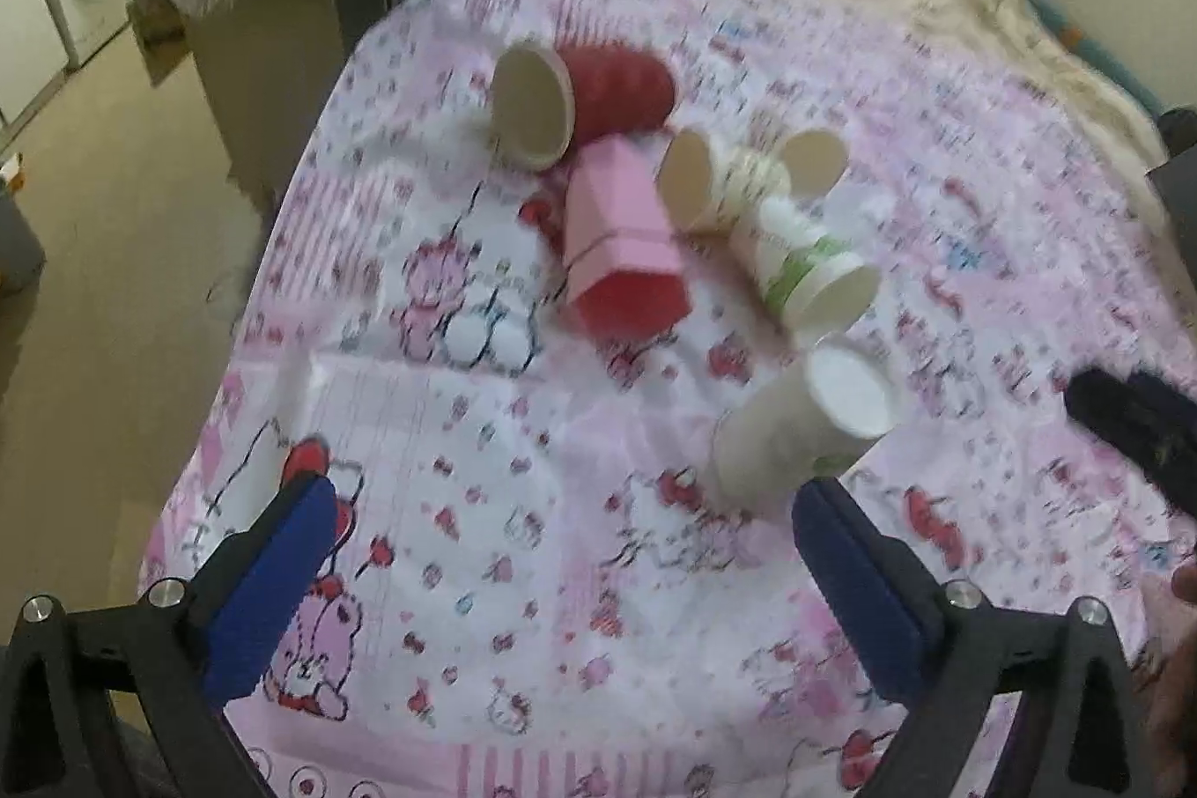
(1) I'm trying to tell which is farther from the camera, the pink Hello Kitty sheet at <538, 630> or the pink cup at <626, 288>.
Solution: pink cup
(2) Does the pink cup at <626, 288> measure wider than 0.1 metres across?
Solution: no
